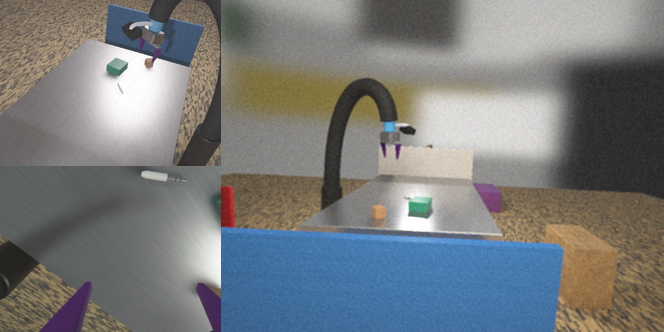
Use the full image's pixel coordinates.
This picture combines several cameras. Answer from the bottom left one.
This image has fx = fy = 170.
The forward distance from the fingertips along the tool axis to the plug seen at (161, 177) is 16.6cm.
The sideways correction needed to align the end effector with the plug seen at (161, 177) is 3.3cm to the right.
